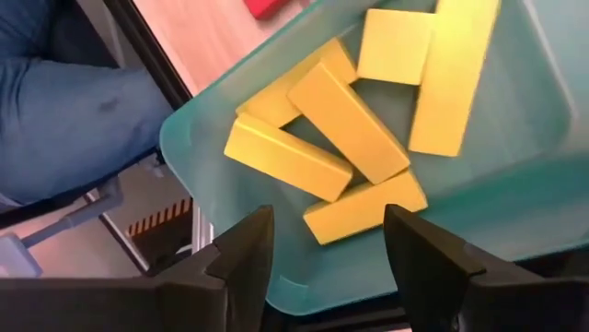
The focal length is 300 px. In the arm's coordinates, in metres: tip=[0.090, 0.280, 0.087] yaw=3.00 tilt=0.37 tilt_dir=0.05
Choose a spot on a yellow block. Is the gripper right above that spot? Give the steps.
Yellow block: pixel (465, 17)
Going straight down, the gripper lands at: (361, 155)
Error right in the image ≈ 0.039 m
Error up in the image ≈ 0.069 m
Image right, in the arm's axes = (cos(yaw), sin(yaw)) = (cos(3.00), sin(3.00)) = (-0.990, 0.141)
Image up, in the arm's axes = (-sin(yaw), cos(yaw)) = (-0.141, -0.990)
Move = error right * image right + error up * image up = 0.039 * (-0.990, 0.141) + 0.069 * (-0.141, -0.990) = (-0.048, -0.063) m
New position = tip + move = (0.090, 0.280) + (-0.048, -0.063) = (0.042, 0.217) m
Distance to move = sqrt((-0.048)^2 + (-0.063)^2) = 0.079 m
Lined up (within 0.02 m)? 0.079 >= 0.02, so no
